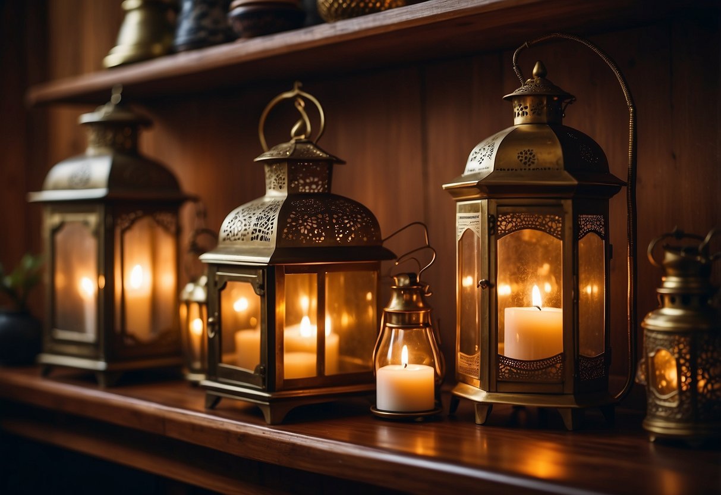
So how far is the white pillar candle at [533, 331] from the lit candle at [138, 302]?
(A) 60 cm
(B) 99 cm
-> A
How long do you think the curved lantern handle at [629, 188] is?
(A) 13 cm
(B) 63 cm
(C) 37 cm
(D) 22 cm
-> C
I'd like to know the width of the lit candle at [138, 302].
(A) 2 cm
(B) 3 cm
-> B
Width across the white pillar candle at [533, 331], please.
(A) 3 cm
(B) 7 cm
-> B
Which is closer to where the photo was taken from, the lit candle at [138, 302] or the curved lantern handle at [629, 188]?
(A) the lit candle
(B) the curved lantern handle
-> B
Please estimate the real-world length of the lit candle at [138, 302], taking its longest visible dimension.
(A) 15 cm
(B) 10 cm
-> B
